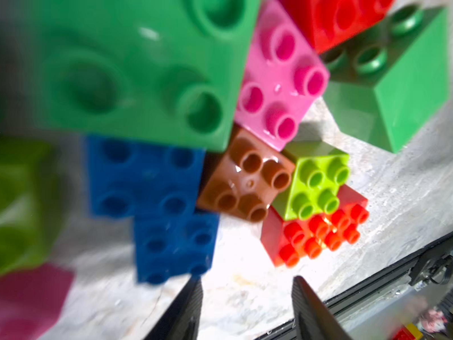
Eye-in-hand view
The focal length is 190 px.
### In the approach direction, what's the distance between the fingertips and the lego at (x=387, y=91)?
Roughly 1.5 centimetres.

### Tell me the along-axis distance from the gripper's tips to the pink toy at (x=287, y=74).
0.9 centimetres from the fingertips.

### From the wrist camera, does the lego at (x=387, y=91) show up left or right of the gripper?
Right for the lego at (x=387, y=91).

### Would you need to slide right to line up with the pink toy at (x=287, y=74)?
Yes

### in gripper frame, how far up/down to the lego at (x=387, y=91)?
The gripper's vertical error to the lego at (x=387, y=91), expressed in its own frame, is 8.1 centimetres up.

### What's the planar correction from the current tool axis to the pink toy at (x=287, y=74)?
It's 1.4 centimetres right and 8.7 centimetres up in the gripper's frame.

